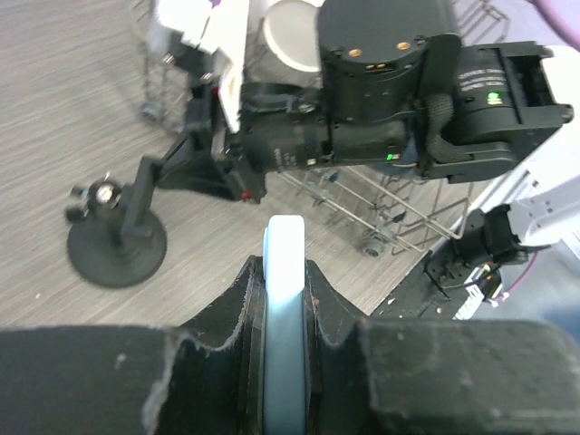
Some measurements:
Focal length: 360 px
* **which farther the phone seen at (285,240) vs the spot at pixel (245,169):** spot at pixel (245,169)
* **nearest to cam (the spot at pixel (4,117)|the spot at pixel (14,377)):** spot at pixel (14,377)
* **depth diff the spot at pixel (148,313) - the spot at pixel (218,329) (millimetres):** 353
